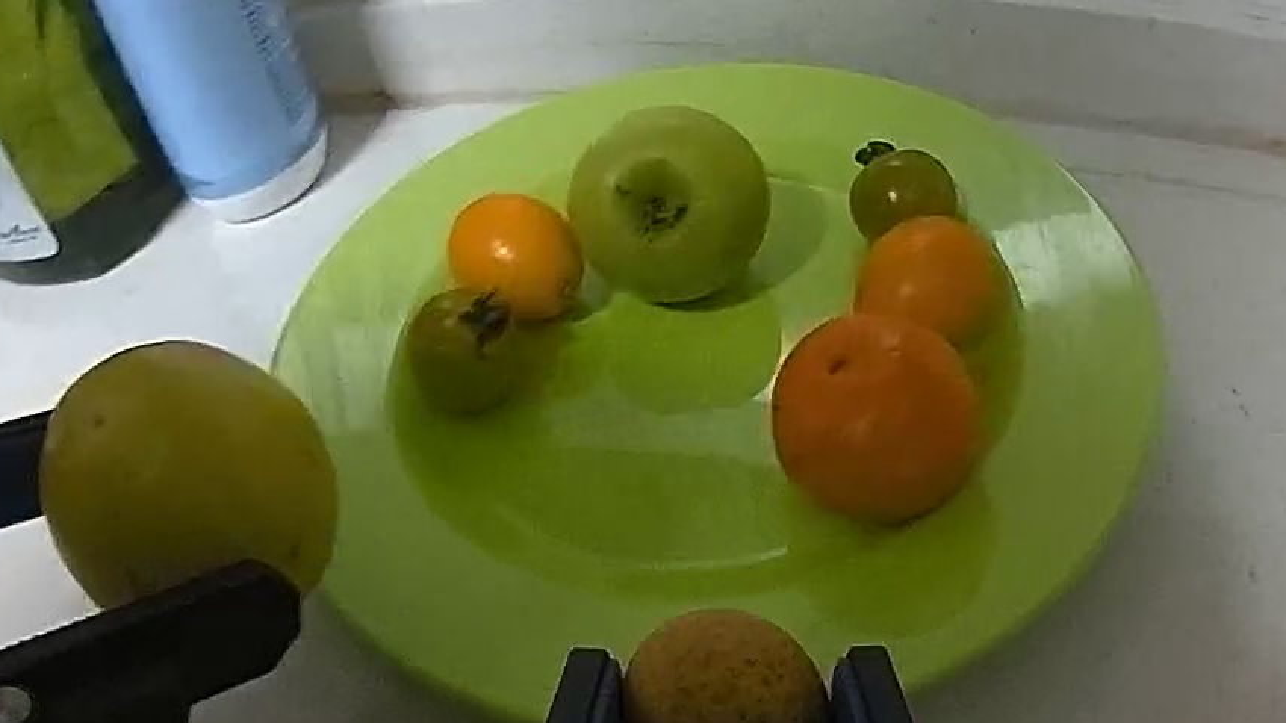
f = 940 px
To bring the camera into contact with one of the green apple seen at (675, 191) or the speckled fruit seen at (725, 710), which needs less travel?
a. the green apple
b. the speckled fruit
b.
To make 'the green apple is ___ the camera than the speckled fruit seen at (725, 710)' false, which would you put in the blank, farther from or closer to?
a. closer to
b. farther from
a.
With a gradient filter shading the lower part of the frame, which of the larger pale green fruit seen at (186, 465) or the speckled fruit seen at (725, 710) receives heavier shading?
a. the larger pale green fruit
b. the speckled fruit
b.
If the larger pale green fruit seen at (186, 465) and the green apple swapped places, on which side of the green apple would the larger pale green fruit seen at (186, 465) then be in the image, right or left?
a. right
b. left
a.
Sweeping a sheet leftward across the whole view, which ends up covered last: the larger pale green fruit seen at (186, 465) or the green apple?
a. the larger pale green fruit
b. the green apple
a.
